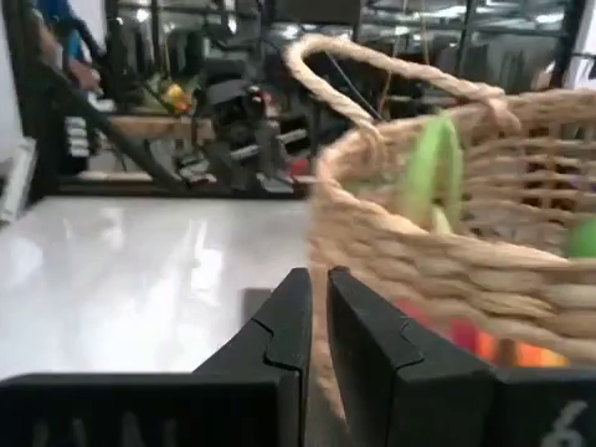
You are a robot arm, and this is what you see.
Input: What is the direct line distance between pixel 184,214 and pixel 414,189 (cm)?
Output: ~52.4 cm
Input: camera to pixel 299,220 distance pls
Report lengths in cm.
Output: ~69.2 cm
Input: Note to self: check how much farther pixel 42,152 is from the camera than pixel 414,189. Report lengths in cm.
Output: ~42.9 cm
